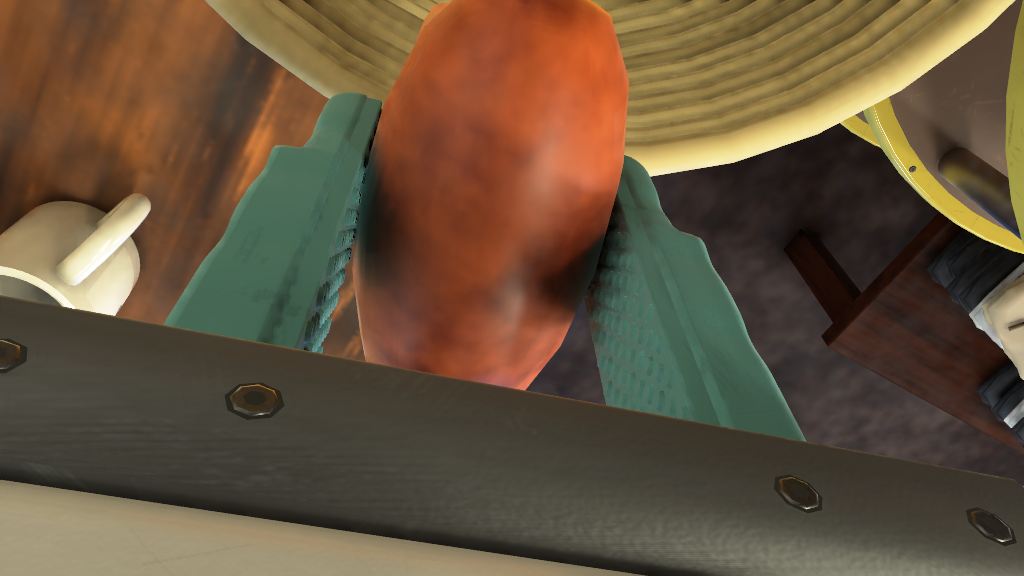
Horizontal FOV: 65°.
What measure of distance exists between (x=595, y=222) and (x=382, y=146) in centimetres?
4.1

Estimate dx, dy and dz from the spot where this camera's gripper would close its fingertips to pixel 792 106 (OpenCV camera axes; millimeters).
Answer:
(87, -26, 46)

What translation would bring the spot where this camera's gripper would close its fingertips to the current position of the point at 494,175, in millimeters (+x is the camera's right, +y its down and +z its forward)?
(4, 8, -54)

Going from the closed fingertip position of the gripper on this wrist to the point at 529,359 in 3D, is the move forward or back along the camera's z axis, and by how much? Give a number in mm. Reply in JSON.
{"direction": "back", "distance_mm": 31}

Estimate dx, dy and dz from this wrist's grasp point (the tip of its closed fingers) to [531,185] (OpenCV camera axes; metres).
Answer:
(0.010, 0.009, -0.053)

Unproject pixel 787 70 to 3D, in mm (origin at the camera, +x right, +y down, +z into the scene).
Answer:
(83, -66, 242)

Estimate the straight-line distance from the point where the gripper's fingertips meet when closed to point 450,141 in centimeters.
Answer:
5.4

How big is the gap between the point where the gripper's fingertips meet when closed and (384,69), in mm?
67

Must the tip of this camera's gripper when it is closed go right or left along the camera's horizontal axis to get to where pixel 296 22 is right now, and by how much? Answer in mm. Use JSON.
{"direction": "left", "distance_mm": 52}

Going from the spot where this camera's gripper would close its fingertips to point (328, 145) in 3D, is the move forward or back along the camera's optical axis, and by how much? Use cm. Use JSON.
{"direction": "back", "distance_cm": 4.0}

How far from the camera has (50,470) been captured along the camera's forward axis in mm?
57

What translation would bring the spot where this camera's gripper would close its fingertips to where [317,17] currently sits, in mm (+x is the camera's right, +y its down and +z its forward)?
(-48, -50, 40)

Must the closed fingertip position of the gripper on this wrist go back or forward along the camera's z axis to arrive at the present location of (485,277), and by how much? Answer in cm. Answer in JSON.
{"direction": "back", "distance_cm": 4.7}

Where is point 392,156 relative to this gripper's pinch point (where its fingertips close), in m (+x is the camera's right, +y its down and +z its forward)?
(-0.014, 0.003, -0.045)

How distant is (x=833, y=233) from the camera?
1.449 metres

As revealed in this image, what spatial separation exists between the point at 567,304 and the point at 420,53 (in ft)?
0.173

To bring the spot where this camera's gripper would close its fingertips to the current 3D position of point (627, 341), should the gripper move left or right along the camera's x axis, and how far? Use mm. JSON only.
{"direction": "right", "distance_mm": 26}

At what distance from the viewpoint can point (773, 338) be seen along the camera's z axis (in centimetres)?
156.5

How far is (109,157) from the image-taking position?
0.372 m

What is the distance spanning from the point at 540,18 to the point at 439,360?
0.206 feet
